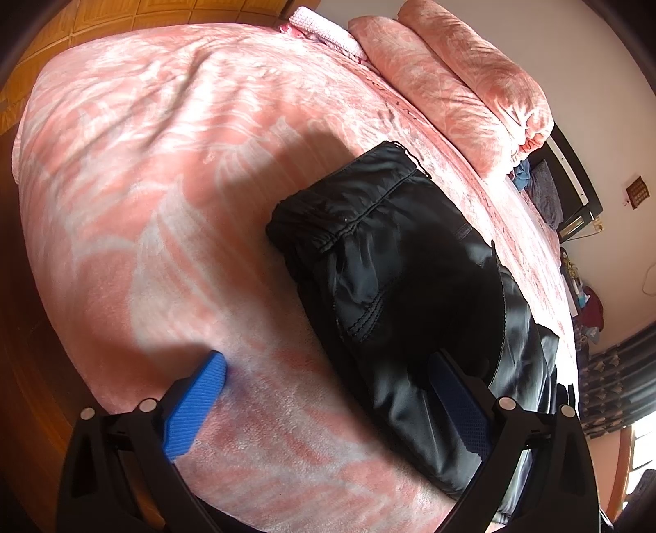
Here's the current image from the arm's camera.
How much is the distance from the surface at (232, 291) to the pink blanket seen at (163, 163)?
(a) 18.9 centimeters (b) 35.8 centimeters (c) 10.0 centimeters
c
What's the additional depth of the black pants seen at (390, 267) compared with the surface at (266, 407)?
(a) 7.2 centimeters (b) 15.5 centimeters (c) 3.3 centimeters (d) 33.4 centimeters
c
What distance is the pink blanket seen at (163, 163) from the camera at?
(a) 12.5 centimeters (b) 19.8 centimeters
a
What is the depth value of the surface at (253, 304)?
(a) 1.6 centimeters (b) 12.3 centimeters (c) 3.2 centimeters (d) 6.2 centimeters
b
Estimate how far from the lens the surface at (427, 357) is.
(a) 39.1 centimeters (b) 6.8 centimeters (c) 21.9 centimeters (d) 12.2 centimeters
d
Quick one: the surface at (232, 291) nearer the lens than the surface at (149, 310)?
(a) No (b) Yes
a
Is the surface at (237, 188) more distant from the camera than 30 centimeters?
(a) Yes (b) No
b
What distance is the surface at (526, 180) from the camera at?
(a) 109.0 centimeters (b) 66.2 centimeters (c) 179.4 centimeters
a
